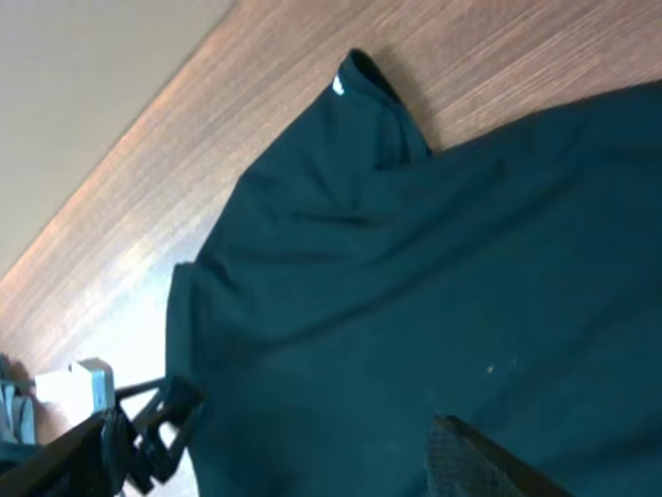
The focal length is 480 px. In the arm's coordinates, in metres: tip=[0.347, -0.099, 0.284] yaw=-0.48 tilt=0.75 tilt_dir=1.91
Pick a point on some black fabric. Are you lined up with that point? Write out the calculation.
Black fabric: at (496, 282)
Where the gripper would land if lowered vertically: (509, 331)
Error right in the picture ≈ -0.007 m
Error up in the picture ≈ 0.035 m
Picture right, in the arm's axes = (cos(yaw), sin(yaw)) = (cos(-0.48), sin(-0.48)) = (0.887, -0.462)
Picture up, in the arm's axes = (-sin(yaw), cos(yaw)) = (0.462, 0.887)
Move = error right * picture right + error up * picture up = -0.007 * (0.887, -0.462) + 0.035 * (0.462, 0.887) = (0.010, 0.034) m
Goal = tip + move = (0.347, -0.099) + (0.010, 0.034) = (0.357, -0.065) m
Length of the move = sqrt(0.010^2 + 0.034^2) = 0.035 m
Lined up (within 0.02 m)? 0.035 >= 0.02, so no
